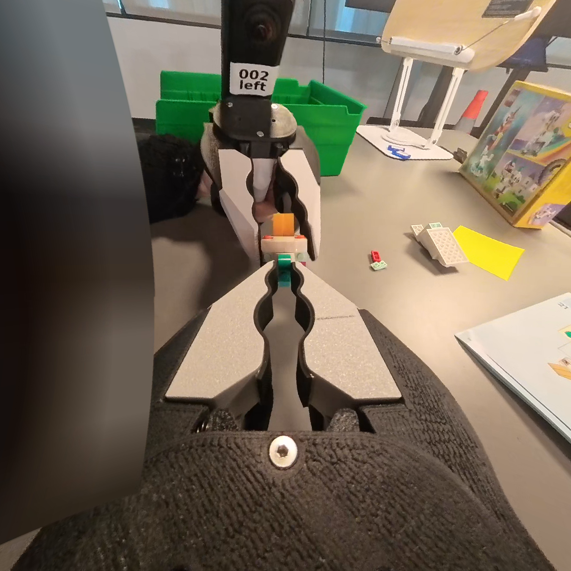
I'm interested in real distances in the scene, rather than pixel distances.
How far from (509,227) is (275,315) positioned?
380 mm

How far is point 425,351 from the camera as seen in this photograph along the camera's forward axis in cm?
19.8

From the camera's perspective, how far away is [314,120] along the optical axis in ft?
1.10

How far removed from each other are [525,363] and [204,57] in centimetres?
304.0

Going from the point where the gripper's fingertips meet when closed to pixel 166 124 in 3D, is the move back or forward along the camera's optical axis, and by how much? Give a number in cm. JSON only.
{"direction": "forward", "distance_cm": 13.7}

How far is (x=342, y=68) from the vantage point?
2304 mm

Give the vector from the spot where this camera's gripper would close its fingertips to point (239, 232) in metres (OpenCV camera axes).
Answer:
(-0.033, -0.025, 0.020)

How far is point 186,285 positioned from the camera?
0.23 m

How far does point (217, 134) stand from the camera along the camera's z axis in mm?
197

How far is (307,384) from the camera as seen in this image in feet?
0.24

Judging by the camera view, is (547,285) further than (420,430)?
Yes

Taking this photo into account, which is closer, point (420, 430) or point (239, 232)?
point (420, 430)

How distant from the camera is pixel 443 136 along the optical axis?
25.96 inches

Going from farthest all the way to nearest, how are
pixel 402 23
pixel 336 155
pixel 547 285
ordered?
1. pixel 402 23
2. pixel 336 155
3. pixel 547 285

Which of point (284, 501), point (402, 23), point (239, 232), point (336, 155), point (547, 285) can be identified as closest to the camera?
point (284, 501)

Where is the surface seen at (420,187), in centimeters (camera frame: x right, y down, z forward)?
(23.6, -17.2, 41.8)

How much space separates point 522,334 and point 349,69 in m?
3.02

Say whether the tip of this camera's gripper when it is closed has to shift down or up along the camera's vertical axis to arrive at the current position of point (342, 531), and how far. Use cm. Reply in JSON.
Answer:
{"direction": "down", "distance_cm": 5.5}

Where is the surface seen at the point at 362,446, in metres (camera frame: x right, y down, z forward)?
(0.016, 0.034, 0.051)

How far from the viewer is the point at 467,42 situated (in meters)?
0.40

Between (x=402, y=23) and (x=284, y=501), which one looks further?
(x=402, y=23)

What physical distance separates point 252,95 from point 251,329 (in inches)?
8.89

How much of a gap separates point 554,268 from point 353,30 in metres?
2.93

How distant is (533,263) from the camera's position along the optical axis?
0.962 ft

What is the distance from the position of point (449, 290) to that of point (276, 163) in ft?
0.70

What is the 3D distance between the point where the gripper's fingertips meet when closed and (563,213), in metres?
0.53

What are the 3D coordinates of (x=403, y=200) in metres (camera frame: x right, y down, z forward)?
(0.187, -0.134, 0.379)
